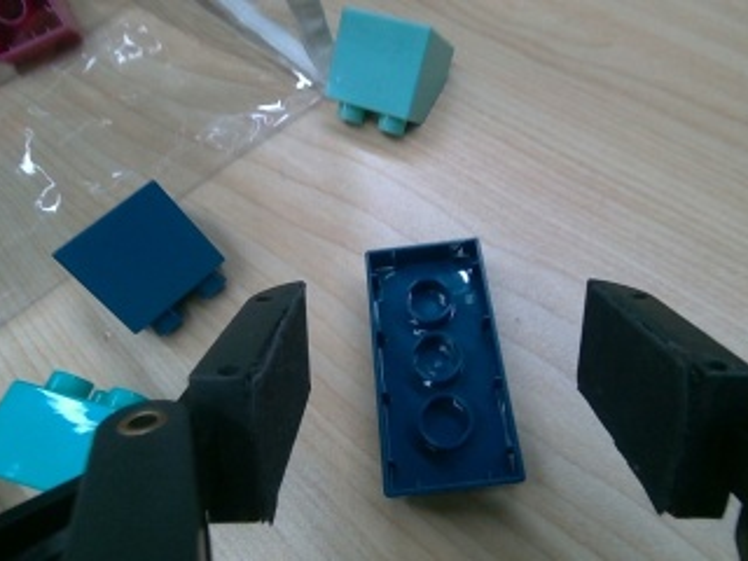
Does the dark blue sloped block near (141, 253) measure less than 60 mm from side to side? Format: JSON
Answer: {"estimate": true}
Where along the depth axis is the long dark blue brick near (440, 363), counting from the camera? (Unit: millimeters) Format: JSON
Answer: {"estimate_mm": 130}
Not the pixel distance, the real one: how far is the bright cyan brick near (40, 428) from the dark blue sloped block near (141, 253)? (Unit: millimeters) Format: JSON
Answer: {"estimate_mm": 48}
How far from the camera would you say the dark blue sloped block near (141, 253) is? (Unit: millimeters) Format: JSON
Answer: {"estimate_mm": 135}
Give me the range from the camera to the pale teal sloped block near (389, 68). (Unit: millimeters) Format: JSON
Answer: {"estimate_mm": 162}
